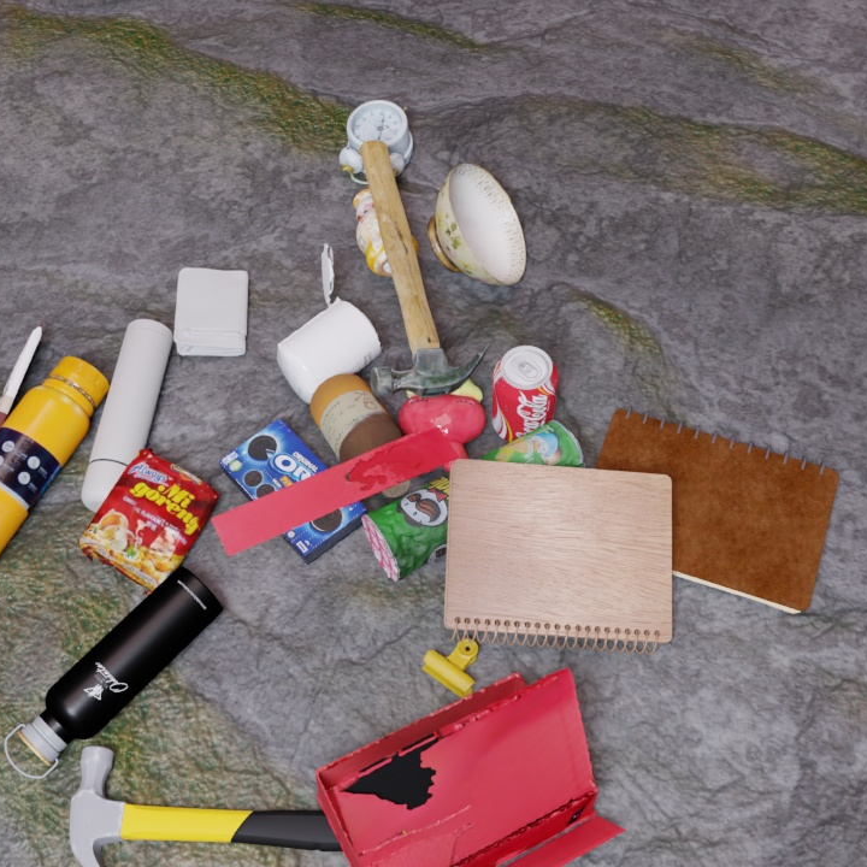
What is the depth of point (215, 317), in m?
1.25
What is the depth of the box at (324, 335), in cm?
120.0
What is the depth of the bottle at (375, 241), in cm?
128.2
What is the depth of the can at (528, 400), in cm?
112.5
